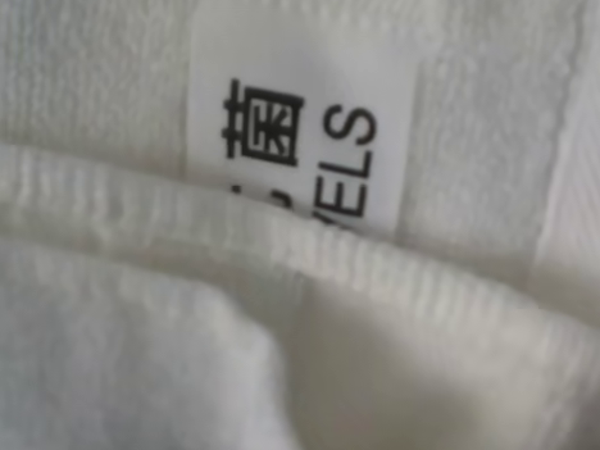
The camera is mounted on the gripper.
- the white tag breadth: 0.03 m
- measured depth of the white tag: 0.11 m
